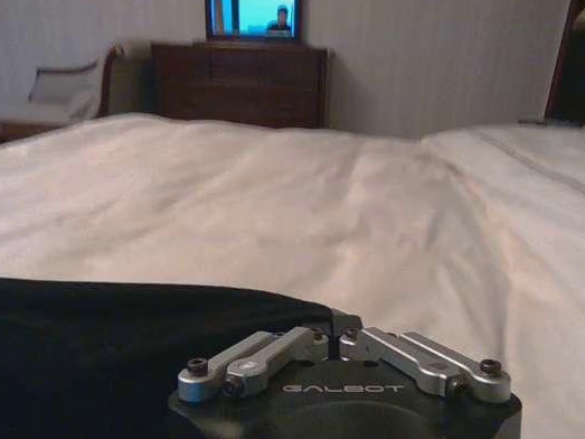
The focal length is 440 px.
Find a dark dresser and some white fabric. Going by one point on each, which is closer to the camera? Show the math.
Dark dresser: at (269, 84), depth ≈ 281.1 cm
White fabric: at (511, 243), depth ≈ 68.1 cm
Comparison: 68.1 < 281.1
Closer to the camera: white fabric
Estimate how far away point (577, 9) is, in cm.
275.7
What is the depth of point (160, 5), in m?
3.168
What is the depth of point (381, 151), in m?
1.148
